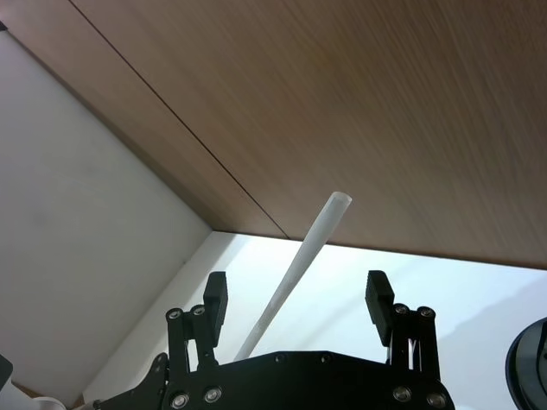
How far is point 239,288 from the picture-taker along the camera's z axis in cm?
68.1

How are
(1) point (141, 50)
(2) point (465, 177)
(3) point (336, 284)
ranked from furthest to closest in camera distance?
(3) point (336, 284), (1) point (141, 50), (2) point (465, 177)

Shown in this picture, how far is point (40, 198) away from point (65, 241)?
4.23 inches

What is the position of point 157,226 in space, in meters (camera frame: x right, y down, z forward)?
(-0.301, 0.056, 0.884)

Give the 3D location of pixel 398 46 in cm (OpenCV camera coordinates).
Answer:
(9.5, -12.1, 25.5)

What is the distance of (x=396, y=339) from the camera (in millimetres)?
138

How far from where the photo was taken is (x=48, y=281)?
758 millimetres

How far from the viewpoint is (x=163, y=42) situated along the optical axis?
0.421 metres

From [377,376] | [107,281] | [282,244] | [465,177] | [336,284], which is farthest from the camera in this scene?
[107,281]

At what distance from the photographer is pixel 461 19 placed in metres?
0.217

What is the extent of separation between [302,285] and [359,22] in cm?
41.6

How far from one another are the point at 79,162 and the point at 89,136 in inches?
2.54

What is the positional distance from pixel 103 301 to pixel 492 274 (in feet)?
2.665

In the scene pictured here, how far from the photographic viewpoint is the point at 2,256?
0.710 meters

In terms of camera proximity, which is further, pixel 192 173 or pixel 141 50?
pixel 192 173

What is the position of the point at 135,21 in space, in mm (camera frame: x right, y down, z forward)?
(-172, -230, 421)

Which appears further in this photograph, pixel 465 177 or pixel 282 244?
pixel 282 244

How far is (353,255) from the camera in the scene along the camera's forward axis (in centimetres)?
53.9

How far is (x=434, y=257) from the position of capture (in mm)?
440

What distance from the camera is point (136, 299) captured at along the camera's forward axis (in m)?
0.864

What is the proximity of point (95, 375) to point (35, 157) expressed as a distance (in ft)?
1.751

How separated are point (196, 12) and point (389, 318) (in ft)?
1.137

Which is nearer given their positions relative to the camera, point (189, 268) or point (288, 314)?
point (288, 314)
